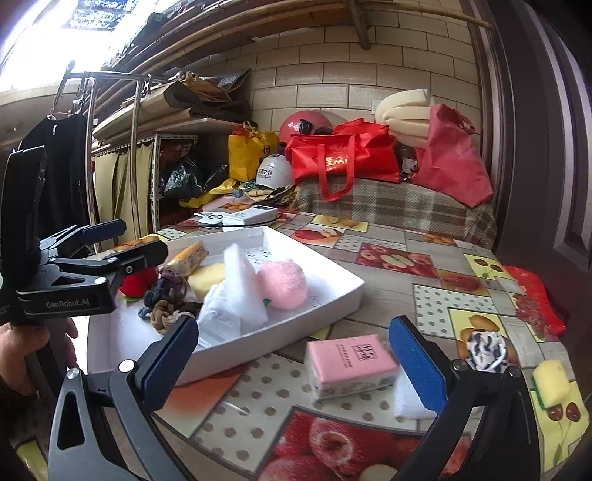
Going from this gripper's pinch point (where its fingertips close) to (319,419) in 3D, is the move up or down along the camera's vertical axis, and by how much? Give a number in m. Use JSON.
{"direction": "down", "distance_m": 0.094}

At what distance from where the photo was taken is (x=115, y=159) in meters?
1.077

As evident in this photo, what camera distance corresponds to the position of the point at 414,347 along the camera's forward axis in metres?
0.079

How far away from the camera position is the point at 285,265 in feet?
0.928

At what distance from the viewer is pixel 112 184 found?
1145 millimetres

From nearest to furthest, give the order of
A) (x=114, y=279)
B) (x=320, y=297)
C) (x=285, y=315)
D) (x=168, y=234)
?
(x=114, y=279) → (x=285, y=315) → (x=320, y=297) → (x=168, y=234)

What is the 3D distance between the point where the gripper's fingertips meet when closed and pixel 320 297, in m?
0.173

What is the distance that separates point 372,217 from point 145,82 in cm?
113.1

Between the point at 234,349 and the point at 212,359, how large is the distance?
0.069 ft

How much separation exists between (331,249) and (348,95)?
0.902 m

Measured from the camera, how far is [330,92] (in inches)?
36.78

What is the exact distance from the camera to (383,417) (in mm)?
138

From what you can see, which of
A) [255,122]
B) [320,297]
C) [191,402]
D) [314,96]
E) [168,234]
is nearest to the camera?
[191,402]

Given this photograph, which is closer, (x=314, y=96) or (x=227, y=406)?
(x=227, y=406)

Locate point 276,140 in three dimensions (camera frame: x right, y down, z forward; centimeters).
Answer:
(-8.6, -56.2, 105.9)

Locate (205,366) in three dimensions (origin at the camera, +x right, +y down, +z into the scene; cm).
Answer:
(-7.1, 9.3, 15.9)

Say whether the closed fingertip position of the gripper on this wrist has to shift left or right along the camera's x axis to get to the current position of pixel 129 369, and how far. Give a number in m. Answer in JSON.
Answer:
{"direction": "left", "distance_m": 0.061}

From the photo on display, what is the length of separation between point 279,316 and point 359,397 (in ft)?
0.428

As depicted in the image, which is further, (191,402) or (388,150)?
(388,150)

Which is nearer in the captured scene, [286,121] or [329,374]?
[329,374]

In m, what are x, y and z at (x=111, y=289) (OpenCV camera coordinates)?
(-0.097, 0.020, 0.093)

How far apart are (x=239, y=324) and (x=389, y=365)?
142 mm

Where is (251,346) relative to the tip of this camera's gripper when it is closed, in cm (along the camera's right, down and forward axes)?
(-3.6, 4.4, 5.2)

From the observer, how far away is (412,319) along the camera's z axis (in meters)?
0.258

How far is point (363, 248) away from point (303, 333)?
303 millimetres

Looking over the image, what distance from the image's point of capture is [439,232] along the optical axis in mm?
627

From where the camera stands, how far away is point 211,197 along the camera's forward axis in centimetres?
107.5
